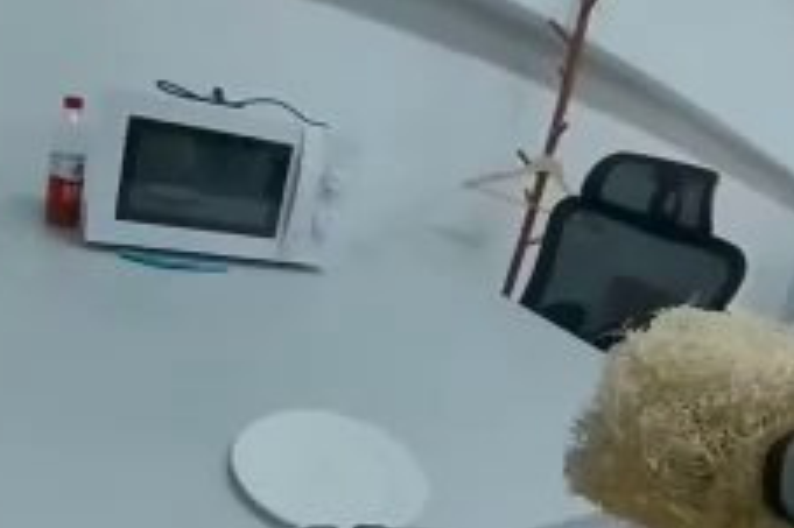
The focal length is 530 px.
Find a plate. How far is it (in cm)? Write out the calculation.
Location: (327, 466)
Edge pixels: (228, 455), (428, 488)
Span in the image = √((428 - 228)² + (488 - 455)²) = 203 px
Actual span ≈ 15.9 cm
Depth = focal length · actual span / span in the image = 530 · 15.9 / 203 = 41.5 cm
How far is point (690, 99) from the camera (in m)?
1.763
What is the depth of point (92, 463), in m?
0.341
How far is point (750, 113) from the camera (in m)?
1.988
